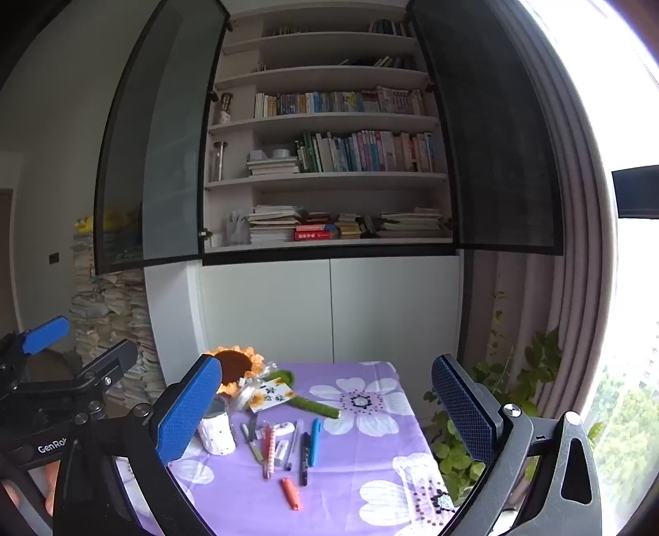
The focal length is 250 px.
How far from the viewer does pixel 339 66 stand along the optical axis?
84.0cm

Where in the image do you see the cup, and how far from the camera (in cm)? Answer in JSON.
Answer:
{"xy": [217, 433], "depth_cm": 35.8}

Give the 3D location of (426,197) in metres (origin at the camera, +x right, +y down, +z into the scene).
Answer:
(0.505, -0.429, 1.175)

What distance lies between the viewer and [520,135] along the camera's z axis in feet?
1.55

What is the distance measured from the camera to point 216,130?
0.88 metres

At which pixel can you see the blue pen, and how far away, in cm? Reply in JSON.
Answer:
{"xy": [314, 441], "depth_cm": 41.1}

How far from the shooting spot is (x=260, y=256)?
943 millimetres

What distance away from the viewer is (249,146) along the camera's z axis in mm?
947

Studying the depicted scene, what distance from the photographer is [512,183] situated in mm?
567

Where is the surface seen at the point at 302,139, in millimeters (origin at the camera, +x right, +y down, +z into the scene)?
(-110, -639, 1011)

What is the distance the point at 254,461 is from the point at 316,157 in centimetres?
109.1

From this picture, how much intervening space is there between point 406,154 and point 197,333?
118.9 cm

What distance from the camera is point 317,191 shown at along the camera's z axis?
1209mm

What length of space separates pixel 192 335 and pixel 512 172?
4.157 feet

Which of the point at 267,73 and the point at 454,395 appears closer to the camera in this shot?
the point at 454,395

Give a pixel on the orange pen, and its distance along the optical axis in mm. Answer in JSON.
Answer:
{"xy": [290, 493], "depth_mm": 283}

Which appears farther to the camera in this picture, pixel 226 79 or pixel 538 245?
pixel 226 79

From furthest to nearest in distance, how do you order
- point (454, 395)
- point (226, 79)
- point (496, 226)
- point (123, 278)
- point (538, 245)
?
point (123, 278)
point (226, 79)
point (496, 226)
point (538, 245)
point (454, 395)

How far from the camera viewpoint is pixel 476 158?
731mm

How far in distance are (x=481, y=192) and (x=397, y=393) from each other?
0.72 m
